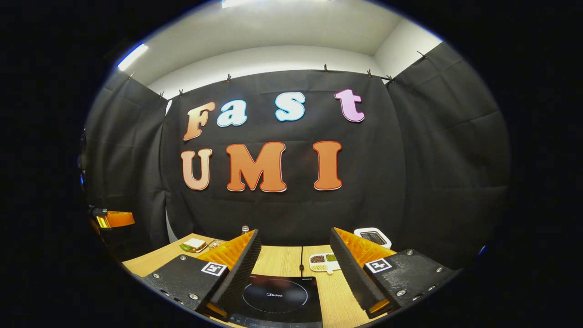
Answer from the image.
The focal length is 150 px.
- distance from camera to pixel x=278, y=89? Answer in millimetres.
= 835
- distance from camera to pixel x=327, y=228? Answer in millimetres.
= 762
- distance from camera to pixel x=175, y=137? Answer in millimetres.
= 783
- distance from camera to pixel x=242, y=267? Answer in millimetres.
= 78
